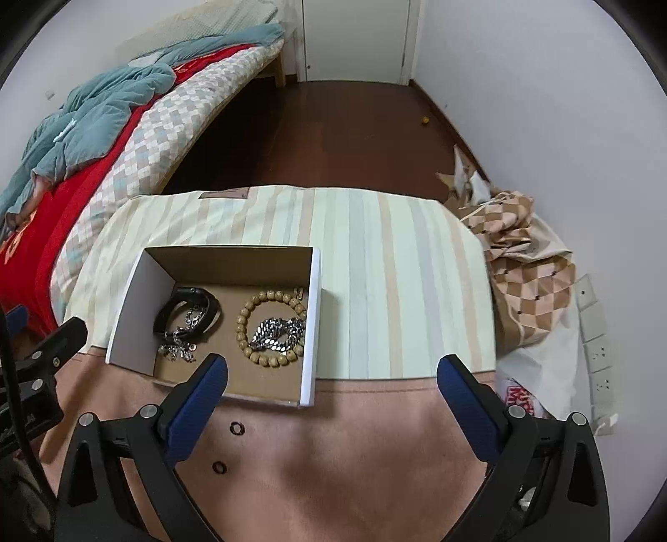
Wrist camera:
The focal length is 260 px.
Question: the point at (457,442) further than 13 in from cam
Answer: No

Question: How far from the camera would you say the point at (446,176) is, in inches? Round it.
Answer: ~29 in

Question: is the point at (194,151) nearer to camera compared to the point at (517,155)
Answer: No

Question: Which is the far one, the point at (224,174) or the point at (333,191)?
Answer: The point at (224,174)

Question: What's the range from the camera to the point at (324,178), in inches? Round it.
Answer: ~39 in

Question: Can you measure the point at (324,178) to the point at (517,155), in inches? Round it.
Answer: ~31 in

